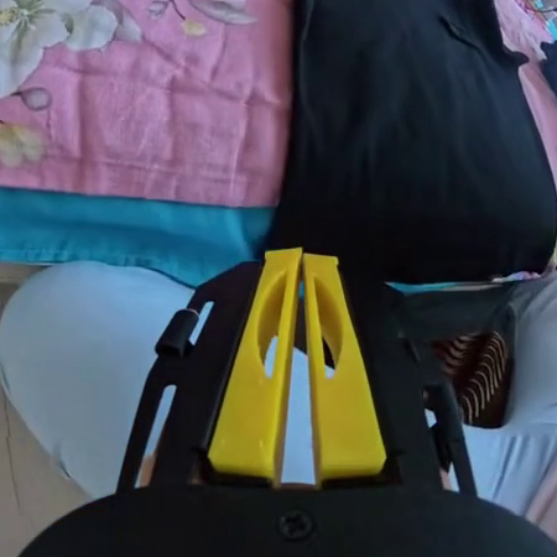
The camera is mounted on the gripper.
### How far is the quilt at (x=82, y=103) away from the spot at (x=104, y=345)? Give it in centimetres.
15.7

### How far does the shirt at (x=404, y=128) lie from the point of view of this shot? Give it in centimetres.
31.2

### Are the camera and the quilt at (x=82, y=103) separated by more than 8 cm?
yes

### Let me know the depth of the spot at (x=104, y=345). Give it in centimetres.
20.9

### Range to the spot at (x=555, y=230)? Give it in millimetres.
468

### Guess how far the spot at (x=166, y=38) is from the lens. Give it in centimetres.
21.5

